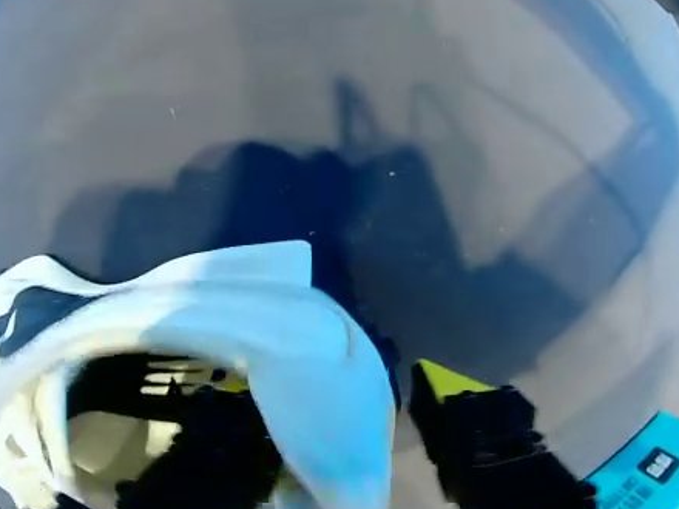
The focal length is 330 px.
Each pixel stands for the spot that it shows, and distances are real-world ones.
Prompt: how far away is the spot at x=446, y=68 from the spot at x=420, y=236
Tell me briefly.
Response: approx 4.0 inches

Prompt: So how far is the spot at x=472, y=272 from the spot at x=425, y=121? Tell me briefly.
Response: Approximately 3.5 inches.

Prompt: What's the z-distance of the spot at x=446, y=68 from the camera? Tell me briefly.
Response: 6.3 inches from the camera.

